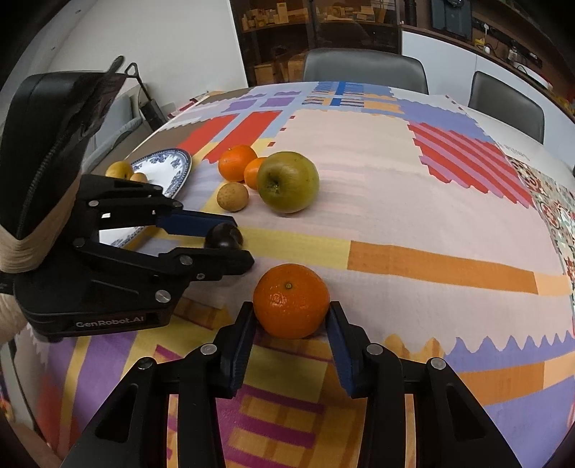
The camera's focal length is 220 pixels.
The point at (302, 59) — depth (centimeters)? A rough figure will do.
93 centimeters
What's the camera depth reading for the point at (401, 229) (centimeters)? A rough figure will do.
16 centimeters
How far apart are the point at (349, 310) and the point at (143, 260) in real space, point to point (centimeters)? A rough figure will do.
12 centimeters
